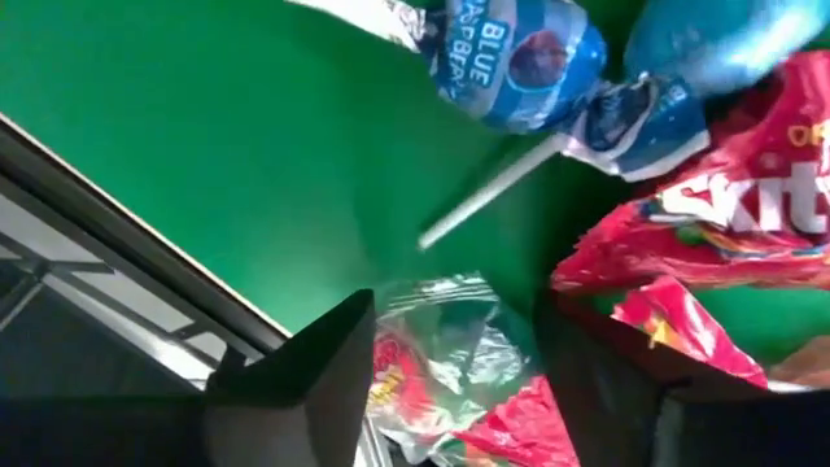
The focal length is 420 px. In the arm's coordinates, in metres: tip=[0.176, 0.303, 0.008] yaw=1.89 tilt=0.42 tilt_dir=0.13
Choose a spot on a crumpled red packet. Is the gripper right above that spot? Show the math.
Crumpled red packet: at (446, 357)
Spot straight below the gripper: (462, 298)
Offset right in the picture ≈ -0.003 m
Offset up in the picture ≈ -0.013 m
Picture right, in the arm's axes = (cos(yaw), sin(yaw)) = (cos(1.89), sin(1.89)) = (-0.314, 0.949)
Picture up, in the arm's axes = (-sin(yaw), cos(yaw)) = (-0.949, -0.314)
Move = offset right × picture right + offset up × picture up = -0.003 × (-0.314, 0.949) + (-0.013) × (-0.949, -0.314) = (0.013, 0.001) m
Target = tip + move = (0.176, 0.303) + (0.013, 0.001) = (0.189, 0.304) m
Distance to move = √(0.013² + 0.001²) = 0.013 m
Lined up (within 0.02 m)? 0.013 < 0.02, so yes
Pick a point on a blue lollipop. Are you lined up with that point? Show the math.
Blue lollipop: at (520, 59)
Spot straight below the gripper: (462, 298)
Offset right in the picture ≈ 0.004 m
Offset up in the picture ≈ 0.064 m
Picture right, in the arm's axes = (cos(yaw), sin(yaw)) = (cos(1.89), sin(1.89)) = (-0.314, 0.949)
Picture up, in the arm's axes = (-sin(yaw), cos(yaw)) = (-0.949, -0.314)
Move = offset right × picture right + offset up × picture up = 0.004 × (-0.314, 0.949) + 0.064 × (-0.949, -0.314) = (-0.062, -0.016) m
Target = tip + move = (0.176, 0.303) + (-0.062, -0.016) = (0.114, 0.287) m
Distance to move = √((-0.062)² + (-0.016)²) = 0.064 m
Lined up (within 0.02 m)? 0.064 ≥ 0.02, so no
